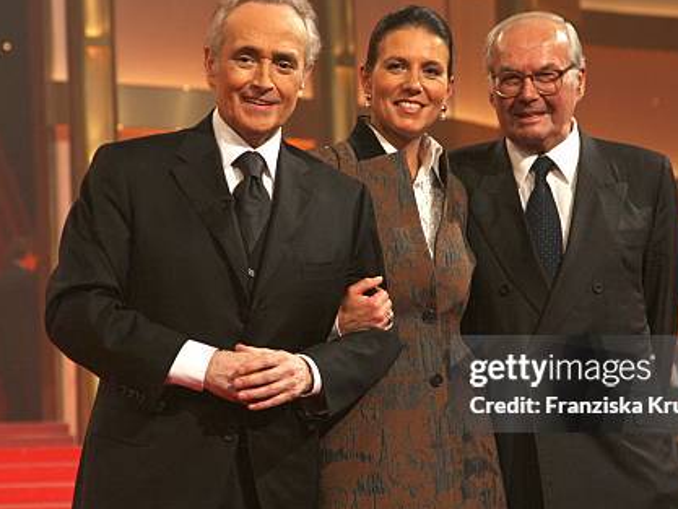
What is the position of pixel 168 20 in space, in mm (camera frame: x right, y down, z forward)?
(-617, -846, 10206)

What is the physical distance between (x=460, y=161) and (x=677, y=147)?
22.1 ft

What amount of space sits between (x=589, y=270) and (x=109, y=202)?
90cm

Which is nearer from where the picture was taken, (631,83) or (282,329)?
(282,329)

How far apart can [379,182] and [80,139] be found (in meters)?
5.45

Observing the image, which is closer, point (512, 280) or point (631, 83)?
point (512, 280)

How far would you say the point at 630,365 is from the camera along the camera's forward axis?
15.2ft

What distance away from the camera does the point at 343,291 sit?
4.04m

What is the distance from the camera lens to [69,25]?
9826 millimetres

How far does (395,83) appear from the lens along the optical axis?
445 centimetres

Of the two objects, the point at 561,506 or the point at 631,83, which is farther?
the point at 631,83

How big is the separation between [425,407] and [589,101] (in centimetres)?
728

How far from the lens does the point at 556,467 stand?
14.7 ft

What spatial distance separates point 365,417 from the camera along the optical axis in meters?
4.28

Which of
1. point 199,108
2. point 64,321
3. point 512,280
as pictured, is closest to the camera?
point 64,321

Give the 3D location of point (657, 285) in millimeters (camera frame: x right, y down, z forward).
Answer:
(514, 50, 4551)

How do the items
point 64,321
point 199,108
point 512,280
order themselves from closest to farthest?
point 64,321 → point 512,280 → point 199,108

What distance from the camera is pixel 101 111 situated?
9674 mm

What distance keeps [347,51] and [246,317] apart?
6.69 m

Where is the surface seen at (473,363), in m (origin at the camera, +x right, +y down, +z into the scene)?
(0.21, 0.17, 4.47)

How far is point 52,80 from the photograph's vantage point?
1019cm

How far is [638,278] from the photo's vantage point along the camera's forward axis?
4508mm

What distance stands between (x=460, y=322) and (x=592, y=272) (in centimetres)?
23
